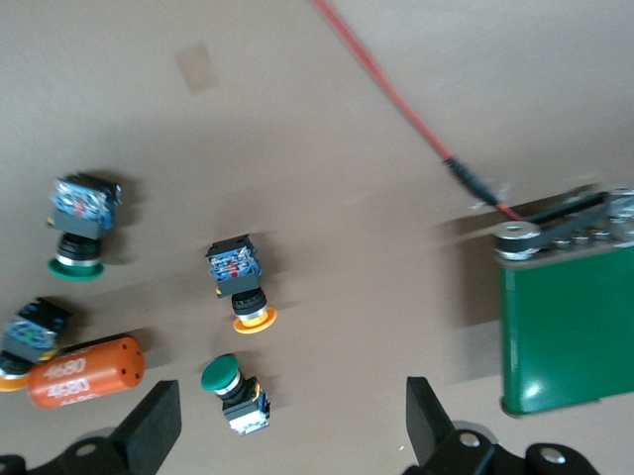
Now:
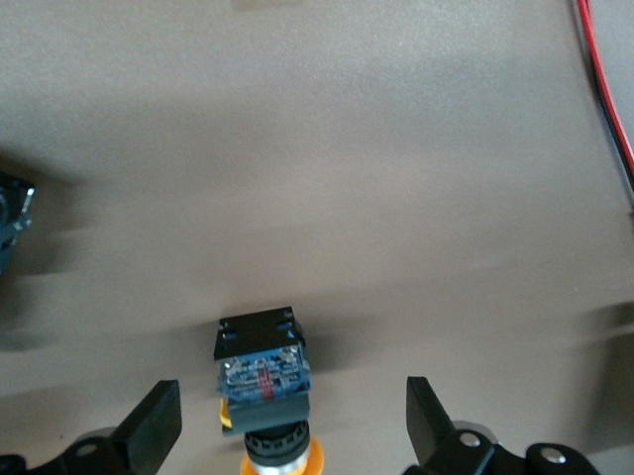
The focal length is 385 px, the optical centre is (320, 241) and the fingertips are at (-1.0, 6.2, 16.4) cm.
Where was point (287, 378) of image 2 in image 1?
[242, 265]
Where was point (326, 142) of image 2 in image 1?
[252, 145]
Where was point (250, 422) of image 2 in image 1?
[229, 290]
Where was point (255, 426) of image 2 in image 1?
[232, 292]
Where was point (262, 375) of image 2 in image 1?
[229, 264]
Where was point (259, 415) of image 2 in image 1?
[232, 286]
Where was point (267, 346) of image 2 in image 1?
[230, 249]
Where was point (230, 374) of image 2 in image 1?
[214, 264]
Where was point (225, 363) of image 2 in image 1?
[210, 258]
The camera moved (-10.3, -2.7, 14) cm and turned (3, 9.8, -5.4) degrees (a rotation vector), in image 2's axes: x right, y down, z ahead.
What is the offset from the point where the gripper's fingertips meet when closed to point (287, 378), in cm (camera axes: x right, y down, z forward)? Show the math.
Match in image 1: (242, 265)
Lens distortion: small
With the camera's turn undone = (242, 265) rotated by (-3, -9.8, 5.4) degrees = (167, 276)
Parallax in x = 167 - 287 = -120 px
Pixels from centre = 167 - 320 = -153 px
Depth = (focal length * move right - pixels from centre * move ahead) / parallax = (385 * (-10.3) - (-153) * 14) / (-120) = (-3965.5 - (-2142)) / (-120) = -1823.5 / (-120) = 15.2 cm
Right of the camera = (x - centre x) * depth / focal length = (287 - 320) * 15.2 / 385 = -1.3 cm
Down from the camera = (y - centre y) * depth / focal length = (378 - 241) * 15.2 / 385 = 5.4 cm
From the fingertips = (right, down, depth) - fingertips = (-1.3, 5.4, 15.2) - (-1.0, 6.2, 16.4) = (-0.3, -0.8, -1.2) cm
Would closing now pinch that exact spot? yes
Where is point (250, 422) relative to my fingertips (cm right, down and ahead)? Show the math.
Match in image 1: (229, 290)
Lens distortion: small
With the camera's turn undone = (229, 290) rotated by (-3, -9.8, 5.4) degrees = (149, 302)
Parallax in y = 302 - 422 = -120 px
Pixels from centre = 302 - 241 = 61 px
Depth = (focal length * move down - pixels from centre * move ahead) / parallax = (385 * (-2.7) - 61 * 14) / (-120) = (-1039.5 - 854) / (-120) = -1893.5 / (-120) = 15.8 cm
Right of the camera = (x - centre x) * depth / focal length = (250 - 320) * 15.8 / 385 = -2.9 cm
Down from the camera = (y - centre y) * depth / focal length = (422 - 241) * 15.8 / 385 = 7.4 cm
From the fingertips = (right, down, depth) - fingertips = (-2.9, 7.4, 15.8) - (-1.0, 6.2, 16.4) = (-1.9, 1.2, -0.6) cm
Would closing now pinch that exact spot? maybe
